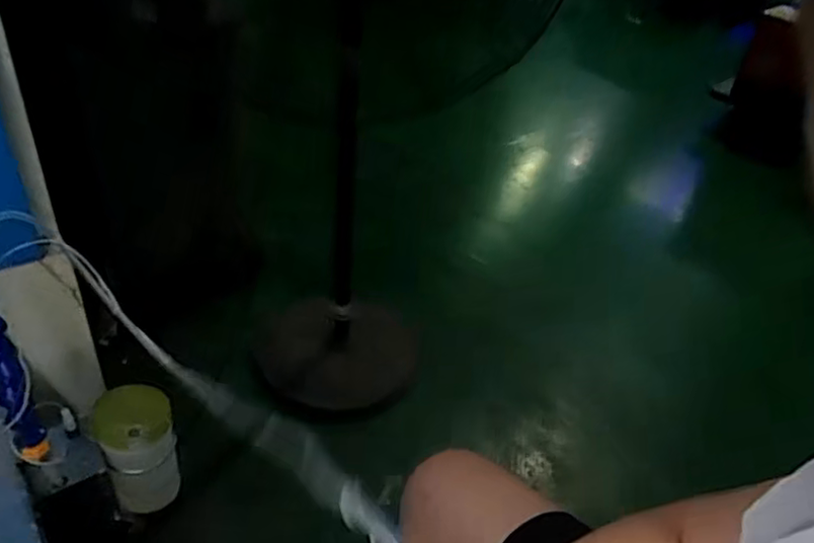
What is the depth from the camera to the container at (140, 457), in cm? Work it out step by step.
Opposite edges: (123, 385), (146, 514)
Actual size parallel to the image plane ~ 14.3 cm
Size in the image = sqrt((146 - 123)**2 + (514 - 385)**2) = 131 px
Focal length ~ 670 px
Depth = focal length * actual size / size in the image = 670 * 14.3 / 131 = 73.1 cm
